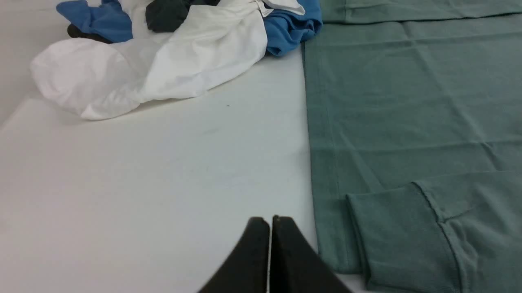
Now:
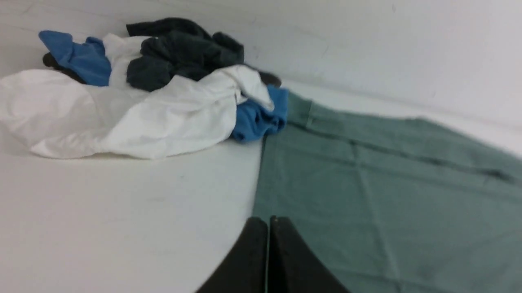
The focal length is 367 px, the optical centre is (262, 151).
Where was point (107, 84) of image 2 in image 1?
[131, 37]
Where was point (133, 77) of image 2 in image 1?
[152, 22]
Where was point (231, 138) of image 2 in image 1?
[267, 55]
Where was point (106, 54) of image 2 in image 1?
[123, 9]
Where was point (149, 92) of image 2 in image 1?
[172, 32]
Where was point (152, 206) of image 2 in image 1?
[206, 138]
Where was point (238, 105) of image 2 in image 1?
[265, 18]
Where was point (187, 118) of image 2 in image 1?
[216, 46]
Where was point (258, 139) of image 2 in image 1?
[296, 48]
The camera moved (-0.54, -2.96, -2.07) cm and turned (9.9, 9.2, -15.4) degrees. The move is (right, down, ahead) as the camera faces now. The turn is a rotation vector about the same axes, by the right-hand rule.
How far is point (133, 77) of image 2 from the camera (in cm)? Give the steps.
Same point in image 1: (152, 22)
Lens distortion: small
Without the rotation = (152, 22) rotated by (-9.9, -9.2, 15.4) degrees = (123, 52)
Parallax in y = 52 − 77 = -25 px
Pixels from centre = 52 − 151 = -99 px
Depth = (focal length × move down − pixels from centre × move ahead) / parallax = (367 × (-2.96) − (-99) × (-2.07)) / (-25) = (-1086.32 − 204.93) / (-25) = -1291.25 / (-25) = 51.6 cm
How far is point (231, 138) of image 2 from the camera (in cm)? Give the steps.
Same point in image 1: (267, 55)
Lens distortion: small
Without the rotation = (267, 55) rotated by (-9.9, -9.2, 15.4) degrees = (225, 116)
Parallax in y = 116 − 138 = -22 px
Pixels from centre = 116 − 151 = -35 px
Depth = (focal length × move down − pixels from centre × move ahead) / parallax = (367 × (-2.96) − (-35) × (-2.07)) / (-22) = (-1086.32 − 72.45) / (-22) = -1158.77 / (-22) = 52.7 cm
